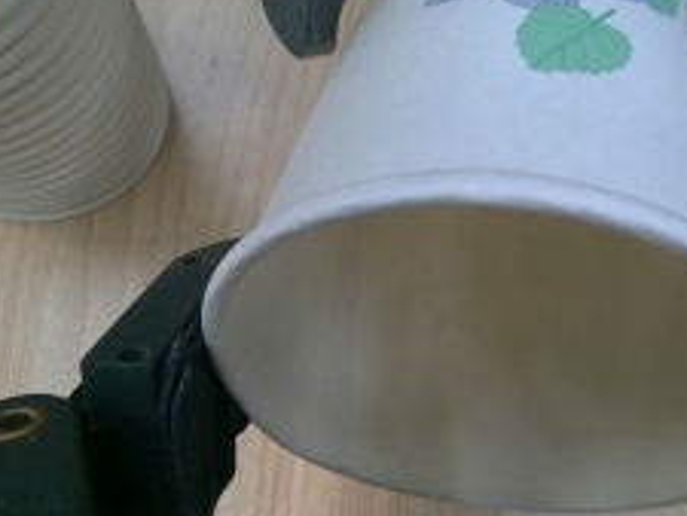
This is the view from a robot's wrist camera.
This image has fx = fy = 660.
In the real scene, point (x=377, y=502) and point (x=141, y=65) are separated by 5.3 in, point to point.
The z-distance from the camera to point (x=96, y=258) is 7.9 in.
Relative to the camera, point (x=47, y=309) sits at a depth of 7.7 in.
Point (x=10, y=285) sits 7.8 in from the camera.
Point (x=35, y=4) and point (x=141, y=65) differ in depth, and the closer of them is point (x=35, y=4).
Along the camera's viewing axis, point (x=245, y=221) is 8.1 in out.
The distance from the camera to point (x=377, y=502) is 7.3 in.
